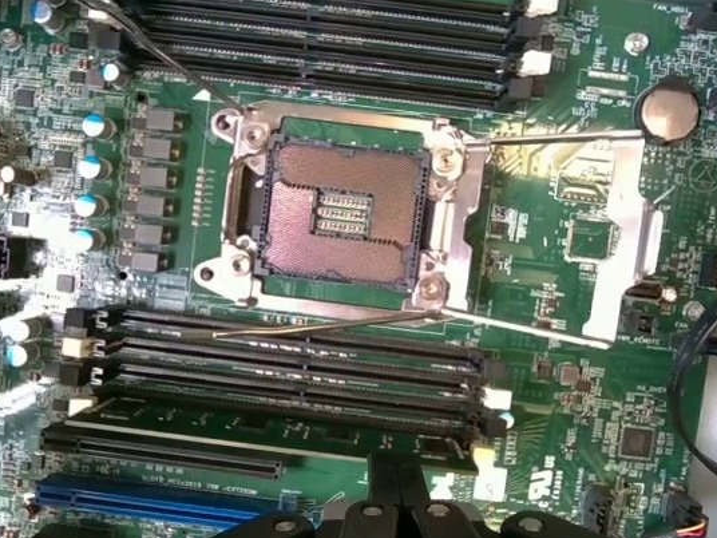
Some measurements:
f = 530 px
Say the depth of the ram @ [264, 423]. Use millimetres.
184 mm
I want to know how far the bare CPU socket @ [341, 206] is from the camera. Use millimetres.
195 mm
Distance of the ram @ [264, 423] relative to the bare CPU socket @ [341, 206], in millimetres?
82 mm
